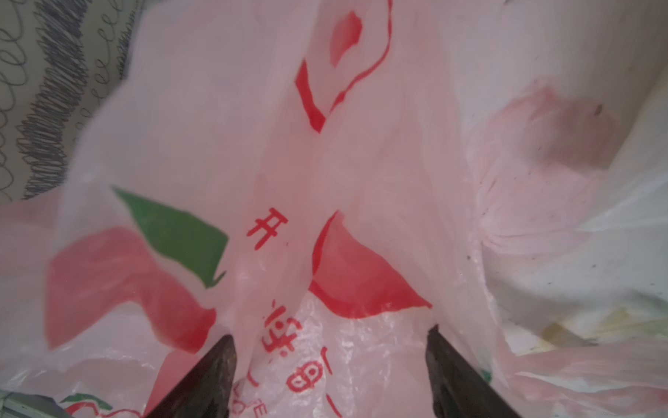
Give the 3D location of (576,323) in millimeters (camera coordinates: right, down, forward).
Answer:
(183, 80, 190)

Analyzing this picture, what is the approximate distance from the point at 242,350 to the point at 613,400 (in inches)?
11.54

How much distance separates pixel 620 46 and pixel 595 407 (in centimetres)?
25.0

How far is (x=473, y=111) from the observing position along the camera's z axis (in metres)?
0.151

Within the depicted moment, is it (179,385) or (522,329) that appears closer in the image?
(179,385)

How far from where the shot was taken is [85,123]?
0.160 m

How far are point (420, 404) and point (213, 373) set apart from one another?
176 millimetres

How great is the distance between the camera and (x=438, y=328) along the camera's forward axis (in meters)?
0.181

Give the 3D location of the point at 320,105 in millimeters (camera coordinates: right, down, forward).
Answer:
(-8, -59, 151)

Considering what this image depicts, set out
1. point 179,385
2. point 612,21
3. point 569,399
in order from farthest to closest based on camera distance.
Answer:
point 569,399, point 612,21, point 179,385

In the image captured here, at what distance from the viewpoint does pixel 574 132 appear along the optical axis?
0.153m

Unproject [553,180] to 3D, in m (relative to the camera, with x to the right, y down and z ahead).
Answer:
(0.141, -0.017, 0.161)

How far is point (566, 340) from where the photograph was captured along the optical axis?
0.194 metres

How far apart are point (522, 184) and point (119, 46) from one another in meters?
0.265

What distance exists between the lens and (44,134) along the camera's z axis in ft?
0.520

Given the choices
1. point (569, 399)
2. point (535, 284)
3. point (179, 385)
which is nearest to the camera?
point (179, 385)

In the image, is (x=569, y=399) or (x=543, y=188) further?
(x=569, y=399)

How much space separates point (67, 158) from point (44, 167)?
17 millimetres

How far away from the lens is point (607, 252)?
0.174 m

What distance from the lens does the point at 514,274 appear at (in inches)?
7.10

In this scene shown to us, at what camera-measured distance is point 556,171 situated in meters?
0.160

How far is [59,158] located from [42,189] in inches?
0.93

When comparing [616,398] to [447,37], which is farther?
[616,398]
